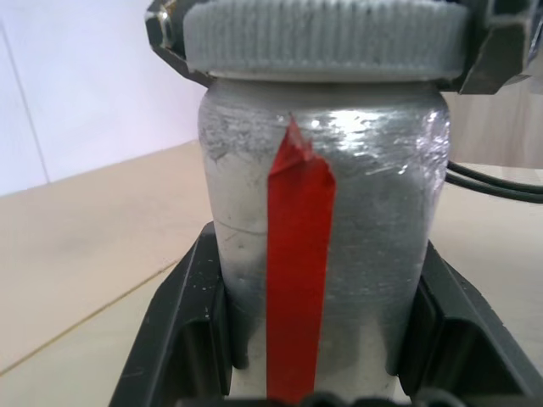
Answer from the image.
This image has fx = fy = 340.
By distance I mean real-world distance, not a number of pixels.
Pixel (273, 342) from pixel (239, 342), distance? 12 millimetres
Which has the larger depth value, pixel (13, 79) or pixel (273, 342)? pixel (13, 79)
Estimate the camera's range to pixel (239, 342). 69 millimetres
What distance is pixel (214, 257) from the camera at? 71 millimetres
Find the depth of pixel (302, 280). 55 millimetres
